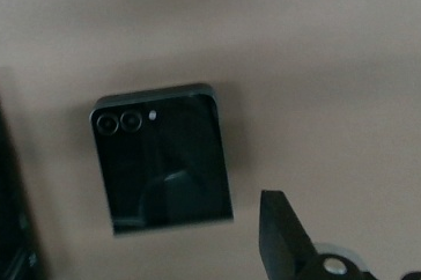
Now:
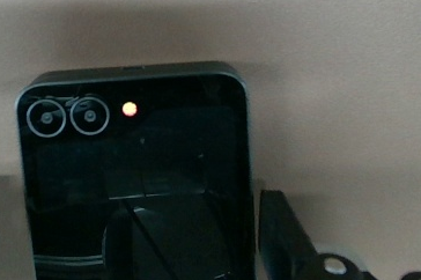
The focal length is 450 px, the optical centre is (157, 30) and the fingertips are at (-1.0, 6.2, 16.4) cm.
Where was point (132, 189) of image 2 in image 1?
[159, 164]
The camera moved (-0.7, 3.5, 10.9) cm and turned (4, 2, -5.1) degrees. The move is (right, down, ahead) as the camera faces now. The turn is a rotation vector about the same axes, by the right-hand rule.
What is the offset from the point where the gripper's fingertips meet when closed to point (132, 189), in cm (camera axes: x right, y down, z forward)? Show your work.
Same point in image 1: (159, 164)
Lens distortion: small
Corrected for the turn = (159, 164) rotated by (-4, -2, 5.1) degrees = (130, 198)
Parallax in y = 198 − 189 = 9 px, too small to triangulate
Estimated depth ≈ 13.6 cm
Right of the camera = (x − centre x) × depth / focal length = (132 − 157) × 13.6 / 450 = -0.8 cm
Down from the camera = (y − centre y) × depth / focal length = (189 − 30) × 13.6 / 450 = 4.8 cm
From the fingertips = (right, down, depth) − fingertips = (-0.8, 4.8, 13.6) − (-1.0, 6.2, 16.4) = (0.2, -1.4, -2.8) cm
If I closed now, would that point be between the fingertips? maybe
